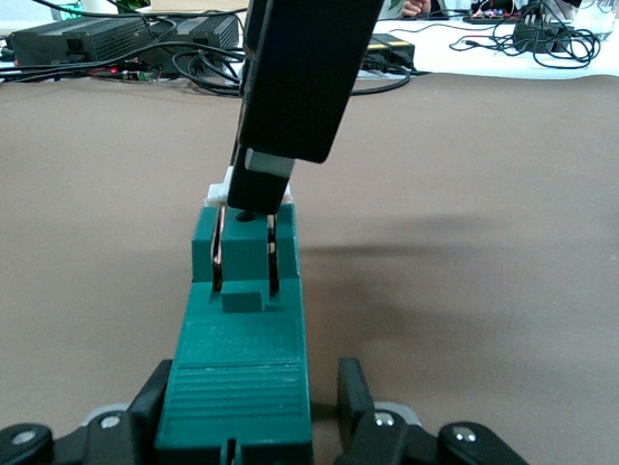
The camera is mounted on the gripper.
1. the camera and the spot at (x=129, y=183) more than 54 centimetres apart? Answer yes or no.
no
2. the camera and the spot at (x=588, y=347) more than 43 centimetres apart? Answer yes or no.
no
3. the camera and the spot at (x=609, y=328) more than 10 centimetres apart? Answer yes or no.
yes
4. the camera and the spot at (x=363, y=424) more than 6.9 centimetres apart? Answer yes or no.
yes
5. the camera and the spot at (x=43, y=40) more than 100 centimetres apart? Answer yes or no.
no
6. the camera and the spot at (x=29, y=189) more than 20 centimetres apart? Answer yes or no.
yes
